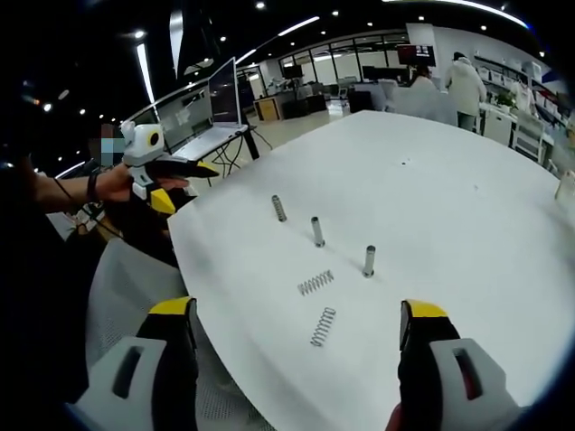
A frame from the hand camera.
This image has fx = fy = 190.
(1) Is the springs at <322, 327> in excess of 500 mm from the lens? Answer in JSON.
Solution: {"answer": false}
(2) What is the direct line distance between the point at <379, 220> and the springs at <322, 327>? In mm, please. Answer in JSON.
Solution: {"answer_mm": 215}
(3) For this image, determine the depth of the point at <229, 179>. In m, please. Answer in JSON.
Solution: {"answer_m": 0.644}
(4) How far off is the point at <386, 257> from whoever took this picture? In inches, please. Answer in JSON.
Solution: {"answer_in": 10.3}
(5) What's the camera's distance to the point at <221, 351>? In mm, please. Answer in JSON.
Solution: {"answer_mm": 212}
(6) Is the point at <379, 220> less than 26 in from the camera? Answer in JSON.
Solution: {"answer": true}
